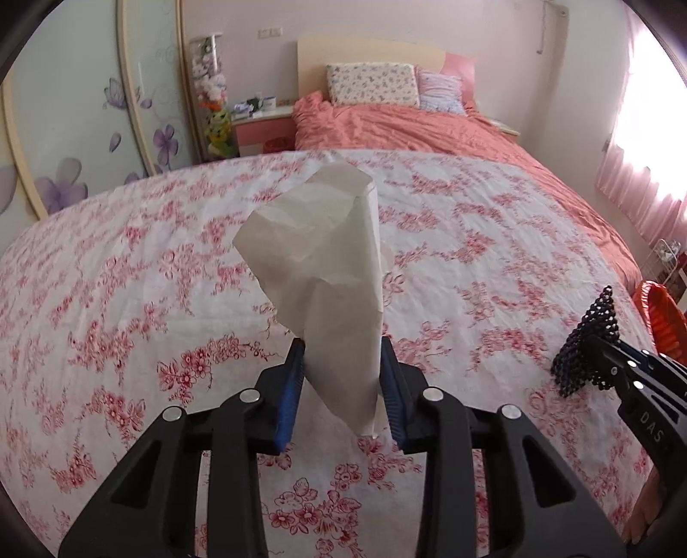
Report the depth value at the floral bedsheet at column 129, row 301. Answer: 5.6 in
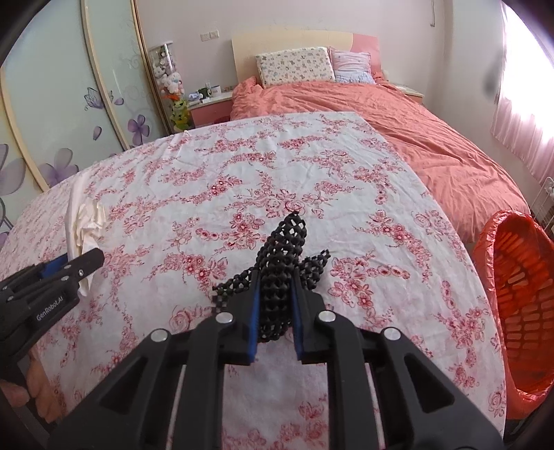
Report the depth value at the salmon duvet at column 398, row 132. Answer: 33.0 in
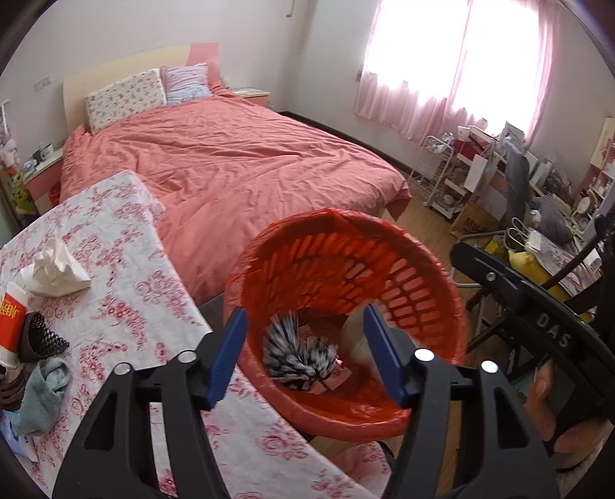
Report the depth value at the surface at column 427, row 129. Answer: 57.3 in
